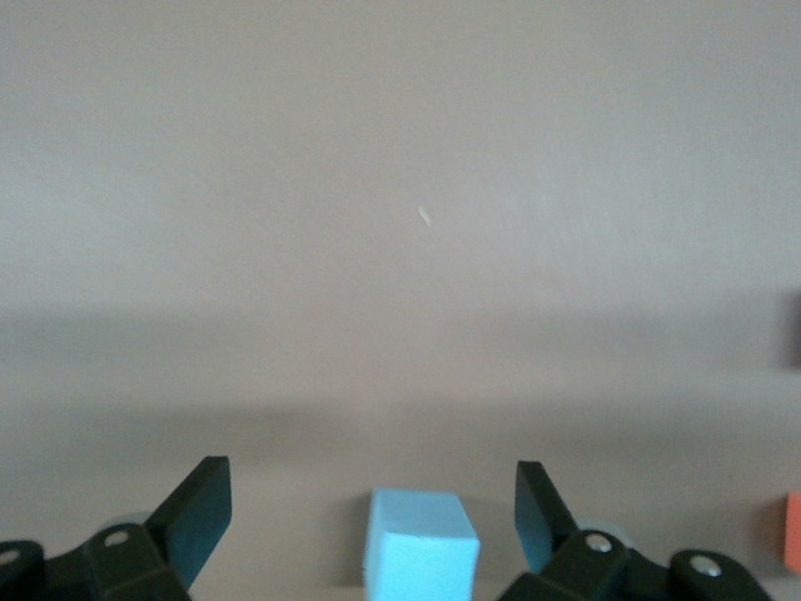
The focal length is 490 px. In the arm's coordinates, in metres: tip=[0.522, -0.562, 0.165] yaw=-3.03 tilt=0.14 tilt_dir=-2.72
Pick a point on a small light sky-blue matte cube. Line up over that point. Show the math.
Small light sky-blue matte cube: at (421, 554)
Going straight down, the gripper lands at: (356, 388)
Gap right in the image ≈ 0.031 m
Gap up in the image ≈ -0.078 m
Image right, in the arm's axes = (cos(yaw), sin(yaw)) = (cos(-3.03), sin(-3.03)) = (-0.994, -0.111)
Image up, in the arm's axes = (-sin(yaw), cos(yaw)) = (0.111, -0.994)
Move = gap right × image right + gap up × image up = 0.031 × (-0.994, -0.111) + (-0.078) × (0.111, -0.994) = (-0.039, 0.074) m
New position = tip + move = (0.522, -0.562) + (-0.039, 0.074) = (0.483, -0.488) m
Distance to move = √((-0.039)² + 0.074²) = 0.084 m
Lined up before the move (within 0.02 m)? 0.084 ≥ 0.02, so no
